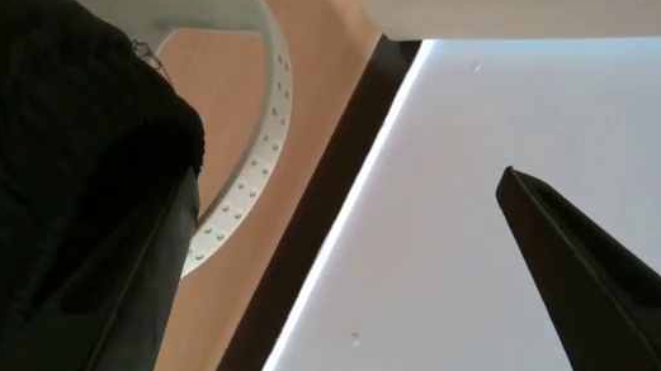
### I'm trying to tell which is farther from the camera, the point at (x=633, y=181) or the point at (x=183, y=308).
The point at (x=183, y=308).

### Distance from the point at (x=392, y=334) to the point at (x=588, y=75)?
38.4 cm.

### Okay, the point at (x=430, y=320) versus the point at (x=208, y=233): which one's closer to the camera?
The point at (x=208, y=233).

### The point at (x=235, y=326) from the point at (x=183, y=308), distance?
10.3 cm.

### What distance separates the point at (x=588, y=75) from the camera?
49.0 cm.

